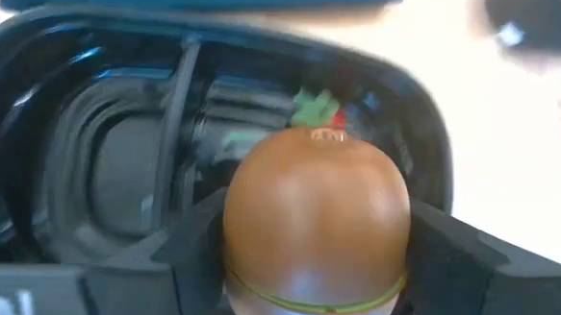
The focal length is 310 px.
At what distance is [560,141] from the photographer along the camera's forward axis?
0.215 metres

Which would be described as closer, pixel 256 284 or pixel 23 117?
pixel 256 284

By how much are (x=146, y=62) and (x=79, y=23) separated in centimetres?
3.3

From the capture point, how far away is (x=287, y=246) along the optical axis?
3.08 inches

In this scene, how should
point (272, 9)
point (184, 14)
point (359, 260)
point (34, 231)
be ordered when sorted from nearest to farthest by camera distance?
point (359, 260) → point (184, 14) → point (34, 231) → point (272, 9)

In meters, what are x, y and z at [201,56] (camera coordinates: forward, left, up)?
(0.149, 0.038, 0.049)

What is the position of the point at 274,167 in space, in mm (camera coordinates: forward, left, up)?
(85, 2, -3)

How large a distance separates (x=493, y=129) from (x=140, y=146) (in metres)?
0.222

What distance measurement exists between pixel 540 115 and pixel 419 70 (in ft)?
0.302

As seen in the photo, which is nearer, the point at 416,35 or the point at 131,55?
the point at 131,55

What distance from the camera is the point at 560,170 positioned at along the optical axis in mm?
215

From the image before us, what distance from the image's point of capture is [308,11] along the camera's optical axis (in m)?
0.193

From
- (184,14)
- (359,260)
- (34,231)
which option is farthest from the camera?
(34,231)

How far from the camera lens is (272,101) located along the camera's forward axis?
0.177 m

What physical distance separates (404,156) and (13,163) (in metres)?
0.197

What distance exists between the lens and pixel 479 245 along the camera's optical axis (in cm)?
6.7

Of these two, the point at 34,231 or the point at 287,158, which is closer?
the point at 287,158

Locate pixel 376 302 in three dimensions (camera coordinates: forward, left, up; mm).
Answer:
(81, -25, -38)

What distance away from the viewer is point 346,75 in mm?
157

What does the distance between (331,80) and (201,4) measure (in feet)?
0.290

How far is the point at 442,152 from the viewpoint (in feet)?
0.517

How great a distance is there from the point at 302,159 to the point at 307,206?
1.3 centimetres

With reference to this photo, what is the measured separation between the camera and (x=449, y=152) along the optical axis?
0.511 feet
